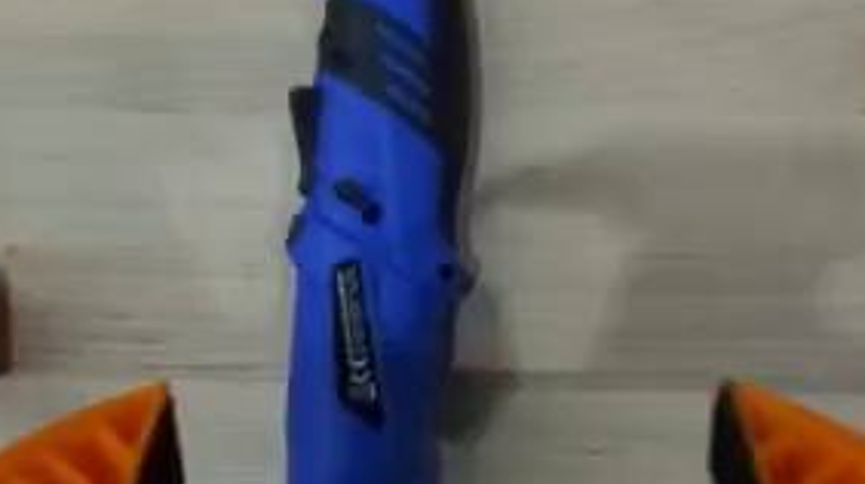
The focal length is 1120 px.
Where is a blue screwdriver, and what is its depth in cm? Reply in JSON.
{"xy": [388, 117], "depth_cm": 33.5}
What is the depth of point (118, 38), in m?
0.38
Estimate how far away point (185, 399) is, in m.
0.38
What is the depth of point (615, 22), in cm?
36.6
